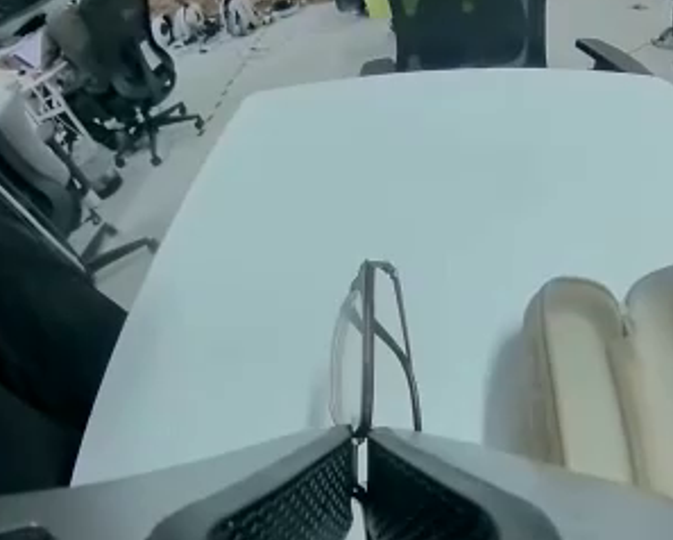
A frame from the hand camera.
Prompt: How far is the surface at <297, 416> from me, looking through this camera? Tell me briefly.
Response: Roughly 20.5 centimetres from the viewpoint.

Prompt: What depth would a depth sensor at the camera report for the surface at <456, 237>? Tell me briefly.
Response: 25.3 centimetres or so.

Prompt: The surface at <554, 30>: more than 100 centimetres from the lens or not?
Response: yes

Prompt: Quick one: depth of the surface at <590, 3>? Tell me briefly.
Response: 241.6 centimetres.

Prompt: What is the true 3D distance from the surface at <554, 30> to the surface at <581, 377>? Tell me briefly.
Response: 320.7 centimetres or so.

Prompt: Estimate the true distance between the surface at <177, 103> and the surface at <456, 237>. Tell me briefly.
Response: ~262.2 centimetres

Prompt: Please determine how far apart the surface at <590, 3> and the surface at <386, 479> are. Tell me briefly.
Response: It comes to 441.0 centimetres.

